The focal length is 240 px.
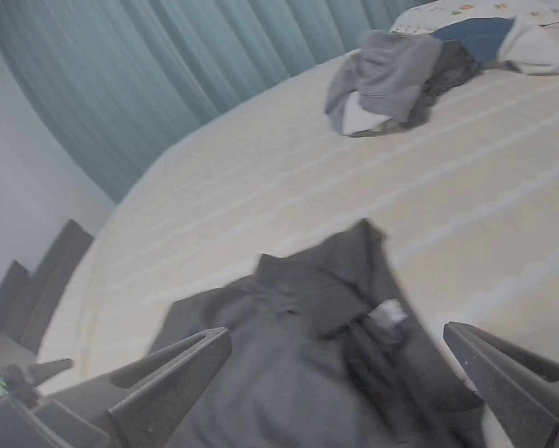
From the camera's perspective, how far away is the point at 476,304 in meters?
0.131

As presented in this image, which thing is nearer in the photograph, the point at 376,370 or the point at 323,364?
the point at 376,370

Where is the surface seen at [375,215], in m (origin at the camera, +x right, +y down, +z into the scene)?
(0.104, -0.008, 0.244)

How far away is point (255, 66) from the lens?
1.380 metres

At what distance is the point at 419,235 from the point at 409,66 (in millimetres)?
267

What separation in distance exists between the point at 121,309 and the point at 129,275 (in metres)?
0.097

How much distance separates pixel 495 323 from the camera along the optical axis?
115 millimetres

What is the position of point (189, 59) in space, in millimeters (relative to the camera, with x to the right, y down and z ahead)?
(-653, -1070, 1377)

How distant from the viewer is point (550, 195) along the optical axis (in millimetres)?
129

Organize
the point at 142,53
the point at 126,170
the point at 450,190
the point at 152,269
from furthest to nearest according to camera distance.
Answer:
the point at 126,170 > the point at 142,53 > the point at 152,269 > the point at 450,190

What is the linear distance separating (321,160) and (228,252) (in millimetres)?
206

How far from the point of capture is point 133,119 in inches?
67.55

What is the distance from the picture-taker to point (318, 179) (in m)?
0.347

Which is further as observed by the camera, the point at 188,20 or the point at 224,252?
the point at 188,20

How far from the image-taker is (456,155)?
0.747ft

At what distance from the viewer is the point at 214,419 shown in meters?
0.170

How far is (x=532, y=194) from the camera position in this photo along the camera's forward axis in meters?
0.142

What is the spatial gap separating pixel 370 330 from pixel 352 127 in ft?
1.038

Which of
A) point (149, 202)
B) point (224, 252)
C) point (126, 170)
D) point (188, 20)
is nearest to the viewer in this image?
point (224, 252)

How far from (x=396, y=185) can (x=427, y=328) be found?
169 millimetres

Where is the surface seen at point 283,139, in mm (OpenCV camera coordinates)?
(6, -193, 531)

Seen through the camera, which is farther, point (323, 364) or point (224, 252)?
point (224, 252)

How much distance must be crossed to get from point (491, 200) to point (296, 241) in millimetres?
219
